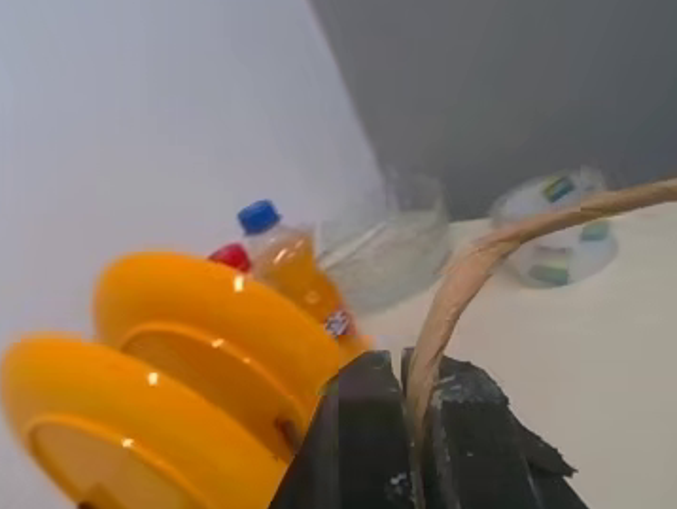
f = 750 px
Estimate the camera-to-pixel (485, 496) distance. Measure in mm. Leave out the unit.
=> 64
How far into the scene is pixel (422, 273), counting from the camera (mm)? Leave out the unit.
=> 666
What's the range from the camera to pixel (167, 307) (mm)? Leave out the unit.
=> 379
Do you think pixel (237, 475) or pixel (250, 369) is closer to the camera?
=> pixel (237, 475)
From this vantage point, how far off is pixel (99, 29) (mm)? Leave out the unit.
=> 603
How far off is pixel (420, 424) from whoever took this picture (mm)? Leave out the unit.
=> 74
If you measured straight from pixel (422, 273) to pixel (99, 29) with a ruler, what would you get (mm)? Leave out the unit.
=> 333
